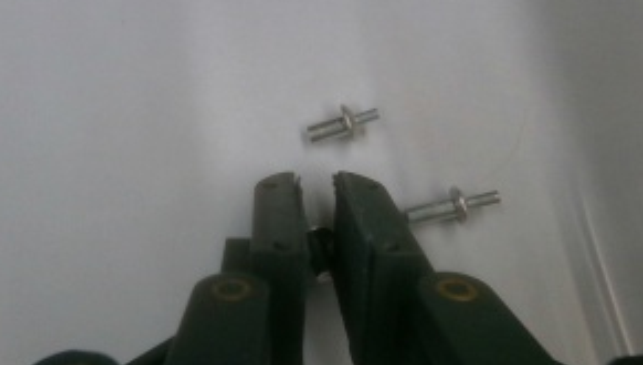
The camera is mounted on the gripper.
Distance of the spot at column 193, row 18 from the lens?
12.1cm.
depth of the spot at column 102, row 105
11.4cm.
Which is closer to where the photo was taken from, the spot at column 317, row 313 or the spot at column 582, row 67?
The spot at column 317, row 313.
distance from camera to the spot at column 188, row 3?
12.2cm.
What depth would a depth sensor at the camera report for the spot at column 352, row 131?
11.8cm.
Work out how far the spot at column 582, row 67 is from the spot at column 509, row 122.
2.5cm.
Camera distance of the spot at column 509, row 122?
12.5cm.
